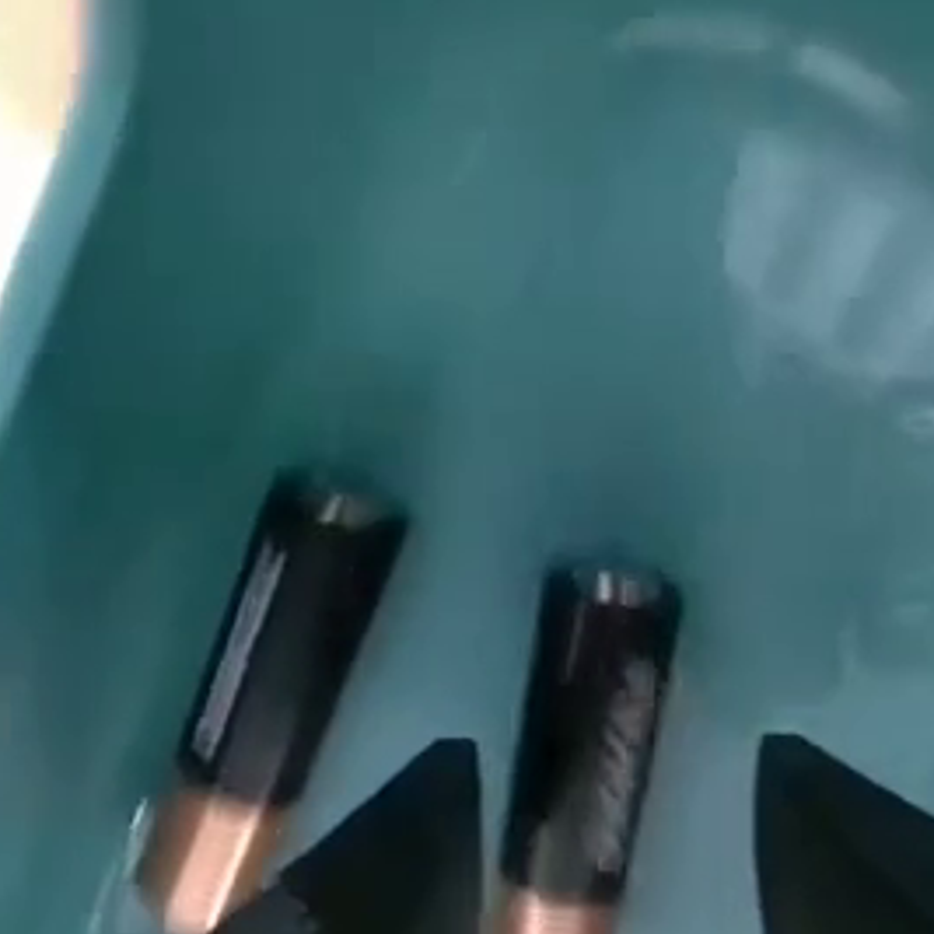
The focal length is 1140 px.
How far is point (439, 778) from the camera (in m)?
0.09
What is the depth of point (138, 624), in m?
0.11
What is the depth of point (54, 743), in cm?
10.1
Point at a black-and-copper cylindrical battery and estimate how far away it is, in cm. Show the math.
Position in the image: (606, 631)
Edges: (512, 789), (637, 810)
Apparent size = √((637 − 512)² + (810 − 789)²) = 127 px
True size ≈ 1.2 cm
Distance from the camera = focal length × true size ÷ apparent size = 1140 × 1.2 ÷ 127 = 10.8 cm
